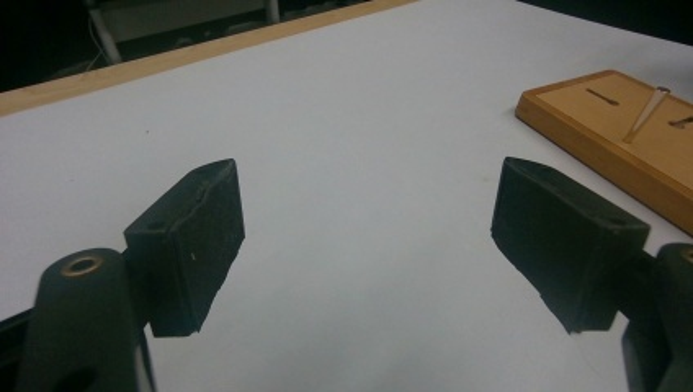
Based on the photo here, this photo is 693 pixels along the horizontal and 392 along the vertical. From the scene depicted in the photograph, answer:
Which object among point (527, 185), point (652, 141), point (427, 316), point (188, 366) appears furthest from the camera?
point (652, 141)

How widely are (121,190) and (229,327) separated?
0.135 meters

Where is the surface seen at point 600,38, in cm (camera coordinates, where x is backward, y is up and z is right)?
(-47.9, 21.5, 34.6)

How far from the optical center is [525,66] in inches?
16.04

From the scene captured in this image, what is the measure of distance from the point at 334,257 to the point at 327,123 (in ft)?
0.467

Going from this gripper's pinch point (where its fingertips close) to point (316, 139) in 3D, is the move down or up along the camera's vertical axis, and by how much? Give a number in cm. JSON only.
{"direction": "up", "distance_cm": 4.1}

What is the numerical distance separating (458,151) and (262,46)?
284mm

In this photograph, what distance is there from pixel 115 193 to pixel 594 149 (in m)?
0.345

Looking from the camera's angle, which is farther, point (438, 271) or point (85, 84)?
point (85, 84)

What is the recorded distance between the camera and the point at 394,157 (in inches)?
10.84

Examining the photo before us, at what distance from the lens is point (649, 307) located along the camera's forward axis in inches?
2.53

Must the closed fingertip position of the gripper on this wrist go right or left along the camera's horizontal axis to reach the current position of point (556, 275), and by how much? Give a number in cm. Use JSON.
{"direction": "right", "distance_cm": 4.5}

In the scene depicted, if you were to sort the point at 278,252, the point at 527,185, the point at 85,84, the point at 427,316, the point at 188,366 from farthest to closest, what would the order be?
the point at 85,84, the point at 278,252, the point at 427,316, the point at 188,366, the point at 527,185

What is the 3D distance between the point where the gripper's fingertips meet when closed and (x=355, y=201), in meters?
0.131

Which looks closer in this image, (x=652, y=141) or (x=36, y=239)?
(x=36, y=239)

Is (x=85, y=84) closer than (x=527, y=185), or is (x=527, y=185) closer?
(x=527, y=185)

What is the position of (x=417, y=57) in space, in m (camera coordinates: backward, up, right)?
(-0.416, 0.163, 0.083)

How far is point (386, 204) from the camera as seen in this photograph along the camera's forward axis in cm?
23.7

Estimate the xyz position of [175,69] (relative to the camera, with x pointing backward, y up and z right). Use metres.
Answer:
(-0.377, 0.136, -0.183)

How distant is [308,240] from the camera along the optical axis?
0.213 m

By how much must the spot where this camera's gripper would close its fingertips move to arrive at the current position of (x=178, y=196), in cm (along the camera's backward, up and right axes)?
(2.8, -0.5, -4.3)

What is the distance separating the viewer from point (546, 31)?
491 millimetres

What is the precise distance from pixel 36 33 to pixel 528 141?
1856 mm

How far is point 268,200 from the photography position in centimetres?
23.7

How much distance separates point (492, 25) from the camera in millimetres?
506

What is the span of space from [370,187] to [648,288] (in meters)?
0.190

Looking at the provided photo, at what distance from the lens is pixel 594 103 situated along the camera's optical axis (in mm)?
312
